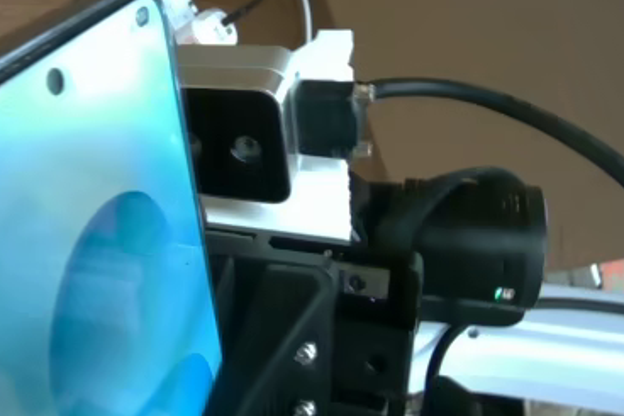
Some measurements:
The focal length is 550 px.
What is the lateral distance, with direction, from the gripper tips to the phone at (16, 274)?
2.6 centimetres left
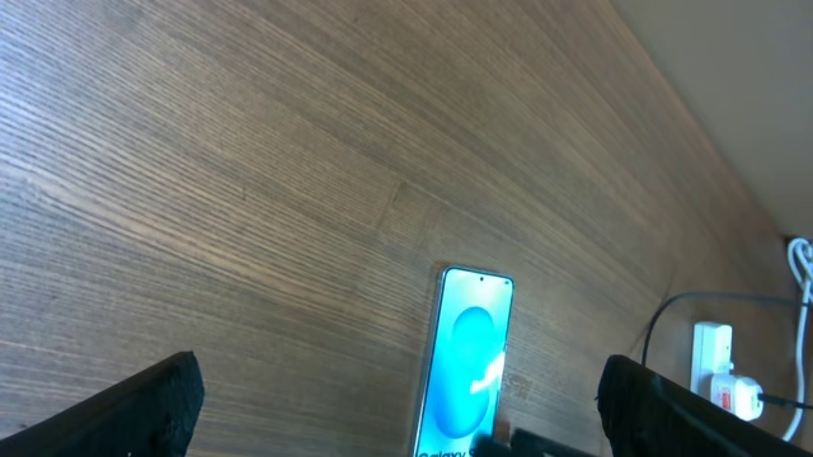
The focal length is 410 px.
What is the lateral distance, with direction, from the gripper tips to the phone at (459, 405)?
3.8 centimetres right
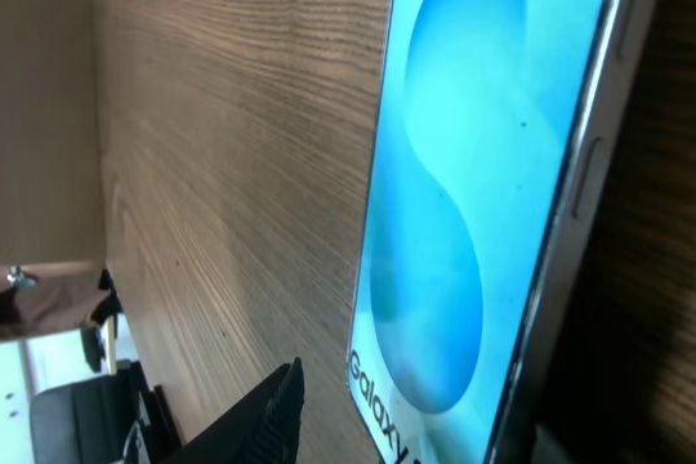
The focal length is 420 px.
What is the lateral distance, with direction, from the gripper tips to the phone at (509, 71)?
1.9 centimetres right
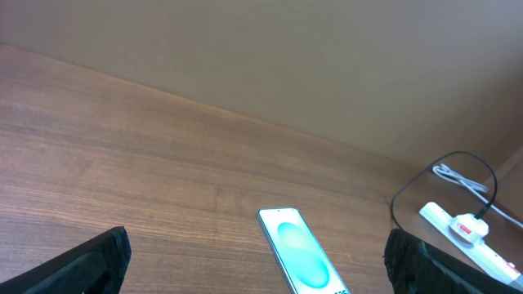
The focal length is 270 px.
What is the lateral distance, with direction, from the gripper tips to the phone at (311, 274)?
5.9 centimetres right
